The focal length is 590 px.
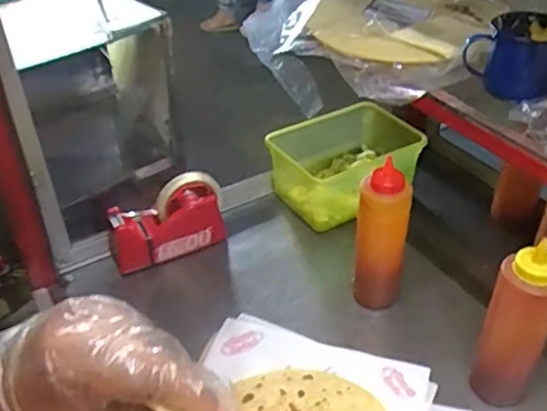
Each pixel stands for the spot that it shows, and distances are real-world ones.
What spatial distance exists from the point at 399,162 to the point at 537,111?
0.34 meters

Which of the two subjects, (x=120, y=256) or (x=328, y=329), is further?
(x=120, y=256)

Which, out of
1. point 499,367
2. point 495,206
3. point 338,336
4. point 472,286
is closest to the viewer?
point 499,367

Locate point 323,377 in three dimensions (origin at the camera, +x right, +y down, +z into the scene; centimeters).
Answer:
(5.7, 19.6, 67.8)

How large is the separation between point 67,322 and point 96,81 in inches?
76.52

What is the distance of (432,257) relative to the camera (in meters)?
0.84

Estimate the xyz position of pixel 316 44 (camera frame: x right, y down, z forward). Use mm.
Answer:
(52, -194, 719)

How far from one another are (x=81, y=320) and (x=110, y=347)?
0.079ft

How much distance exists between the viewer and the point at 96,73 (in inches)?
80.09

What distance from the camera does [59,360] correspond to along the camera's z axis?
272mm

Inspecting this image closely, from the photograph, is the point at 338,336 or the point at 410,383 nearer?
the point at 410,383

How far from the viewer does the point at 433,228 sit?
2.866 ft

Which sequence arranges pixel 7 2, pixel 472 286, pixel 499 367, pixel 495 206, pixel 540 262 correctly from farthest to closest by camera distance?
pixel 7 2, pixel 495 206, pixel 472 286, pixel 499 367, pixel 540 262

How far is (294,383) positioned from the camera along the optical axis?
670 millimetres

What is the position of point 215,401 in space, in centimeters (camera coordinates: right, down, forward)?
(-2.8, 9.5, 28.9)

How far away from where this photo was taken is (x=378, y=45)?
68.0cm

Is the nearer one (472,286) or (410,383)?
(410,383)

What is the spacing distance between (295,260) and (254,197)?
17.4 centimetres

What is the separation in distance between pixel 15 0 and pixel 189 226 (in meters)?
1.06

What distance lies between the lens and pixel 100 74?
2.06 m

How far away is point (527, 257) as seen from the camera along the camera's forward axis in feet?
1.83

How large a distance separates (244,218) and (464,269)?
34.4 centimetres

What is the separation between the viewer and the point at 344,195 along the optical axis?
2.913 feet
